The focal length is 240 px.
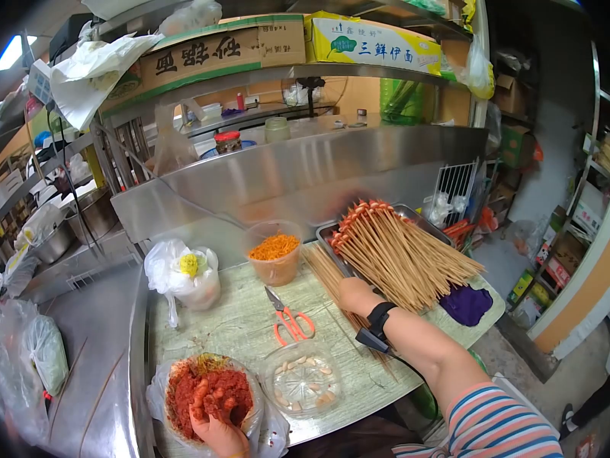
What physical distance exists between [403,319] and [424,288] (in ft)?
0.62

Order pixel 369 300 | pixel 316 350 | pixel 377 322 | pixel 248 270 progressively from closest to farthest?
pixel 377 322, pixel 369 300, pixel 316 350, pixel 248 270

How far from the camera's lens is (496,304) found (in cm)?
48.6

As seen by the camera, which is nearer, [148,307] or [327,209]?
[148,307]

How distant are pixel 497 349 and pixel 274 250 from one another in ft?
4.13

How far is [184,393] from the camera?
0.34 m

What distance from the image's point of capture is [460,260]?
0.57 metres

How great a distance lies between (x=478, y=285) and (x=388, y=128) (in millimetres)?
1253

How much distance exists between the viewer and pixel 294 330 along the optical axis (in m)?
0.52

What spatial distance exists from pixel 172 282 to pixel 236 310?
18.8 centimetres

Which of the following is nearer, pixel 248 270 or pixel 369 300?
pixel 369 300

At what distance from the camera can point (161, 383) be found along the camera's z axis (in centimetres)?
37.3

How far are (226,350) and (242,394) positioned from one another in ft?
0.48

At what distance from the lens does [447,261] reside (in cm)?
57.1

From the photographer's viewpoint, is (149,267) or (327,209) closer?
(149,267)

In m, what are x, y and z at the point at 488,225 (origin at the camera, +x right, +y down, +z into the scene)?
(1.618, -0.053, 1.611)

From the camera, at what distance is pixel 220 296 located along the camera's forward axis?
617 millimetres

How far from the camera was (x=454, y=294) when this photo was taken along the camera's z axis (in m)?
0.52

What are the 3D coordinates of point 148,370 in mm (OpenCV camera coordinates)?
(-399, 346, 410)

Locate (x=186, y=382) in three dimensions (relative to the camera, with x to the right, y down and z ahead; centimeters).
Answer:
(-24.7, 31.1, 36.1)

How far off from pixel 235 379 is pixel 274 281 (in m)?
0.30

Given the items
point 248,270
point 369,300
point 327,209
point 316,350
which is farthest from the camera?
point 327,209

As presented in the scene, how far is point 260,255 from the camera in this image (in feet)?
1.99
